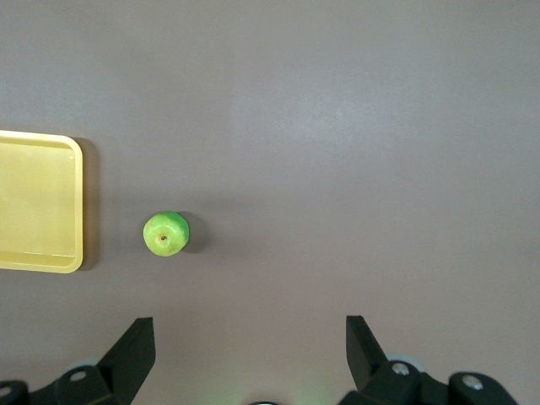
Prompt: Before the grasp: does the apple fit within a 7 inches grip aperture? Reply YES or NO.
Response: YES

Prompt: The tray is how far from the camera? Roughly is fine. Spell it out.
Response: Twenty-four inches

